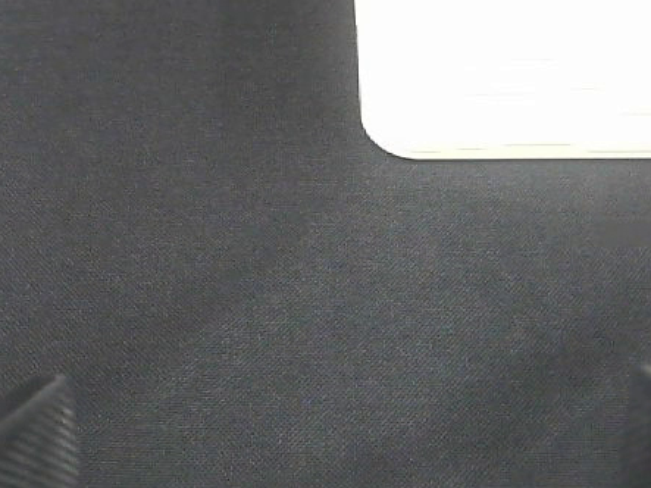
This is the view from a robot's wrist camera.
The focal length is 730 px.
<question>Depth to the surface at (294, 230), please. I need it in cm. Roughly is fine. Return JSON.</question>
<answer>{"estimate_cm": 39}</answer>
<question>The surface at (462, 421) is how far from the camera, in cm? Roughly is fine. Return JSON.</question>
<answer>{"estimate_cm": 34}</answer>
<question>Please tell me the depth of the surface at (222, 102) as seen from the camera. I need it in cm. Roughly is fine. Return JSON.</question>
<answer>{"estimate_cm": 44}</answer>
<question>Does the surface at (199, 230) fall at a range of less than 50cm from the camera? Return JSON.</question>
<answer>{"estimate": true}</answer>
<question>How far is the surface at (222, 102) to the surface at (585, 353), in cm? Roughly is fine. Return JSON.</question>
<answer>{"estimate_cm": 25}</answer>
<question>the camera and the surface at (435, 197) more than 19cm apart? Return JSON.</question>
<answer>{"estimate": true}</answer>
